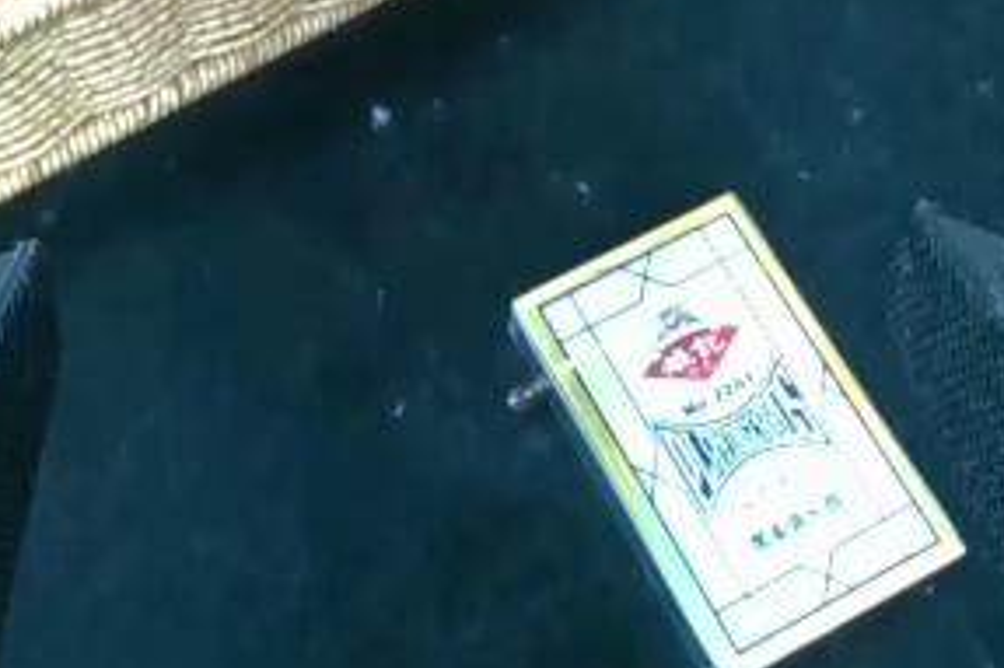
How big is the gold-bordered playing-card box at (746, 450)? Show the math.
Physical size ~ 9.6 cm
Opposite edges: (630, 241), (842, 624)
Size in the image = sqrt((842 - 630)**2 + (624 - 241)**2) = 438 px
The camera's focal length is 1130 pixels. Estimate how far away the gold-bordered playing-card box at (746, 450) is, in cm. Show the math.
Distance = focal length * physical size / size in the image = 1130 * 9.6 / 438 = 24.8 cm
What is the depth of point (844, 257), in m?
0.29
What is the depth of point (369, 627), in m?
0.26
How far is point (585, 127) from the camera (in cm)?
29.9
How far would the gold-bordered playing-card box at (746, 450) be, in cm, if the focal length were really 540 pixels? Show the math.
Distance = focal length * physical size / size in the image = 540 * 9.6 / 438 = 11.8 cm
